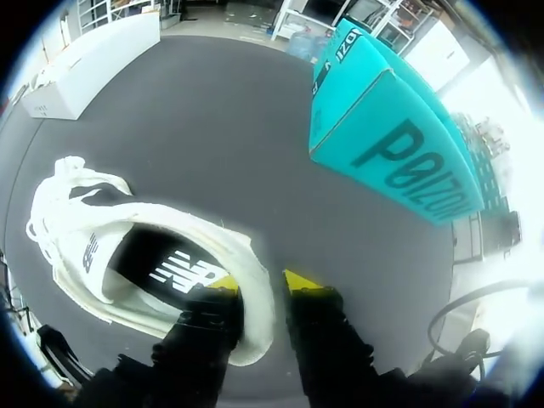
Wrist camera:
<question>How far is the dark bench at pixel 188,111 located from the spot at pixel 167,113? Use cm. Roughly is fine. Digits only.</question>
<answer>3</answer>
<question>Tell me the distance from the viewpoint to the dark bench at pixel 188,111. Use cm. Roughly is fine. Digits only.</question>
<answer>20</answer>
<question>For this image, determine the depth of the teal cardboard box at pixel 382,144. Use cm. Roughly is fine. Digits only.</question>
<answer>16</answer>
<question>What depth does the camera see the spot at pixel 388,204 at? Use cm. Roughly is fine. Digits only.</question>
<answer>25</answer>
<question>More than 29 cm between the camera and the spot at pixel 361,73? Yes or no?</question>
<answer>no</answer>
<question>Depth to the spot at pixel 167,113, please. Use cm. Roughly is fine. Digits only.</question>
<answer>20</answer>
